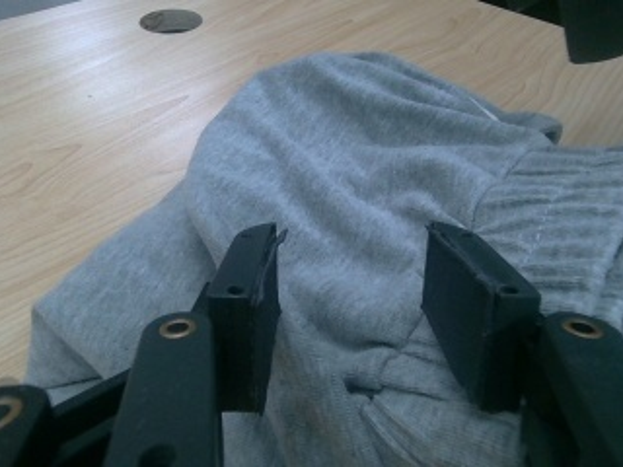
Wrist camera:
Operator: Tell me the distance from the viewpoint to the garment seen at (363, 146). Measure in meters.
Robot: Roughly 0.177 meters.
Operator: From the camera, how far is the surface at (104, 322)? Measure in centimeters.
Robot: Roughly 10.4 centimeters.
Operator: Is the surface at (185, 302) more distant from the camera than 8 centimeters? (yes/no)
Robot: Yes.
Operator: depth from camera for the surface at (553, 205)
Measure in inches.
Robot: Roughly 5.3 inches.
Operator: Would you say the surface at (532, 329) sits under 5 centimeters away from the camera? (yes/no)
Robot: No.
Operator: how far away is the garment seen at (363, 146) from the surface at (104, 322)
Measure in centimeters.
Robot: Roughly 11.8 centimeters.
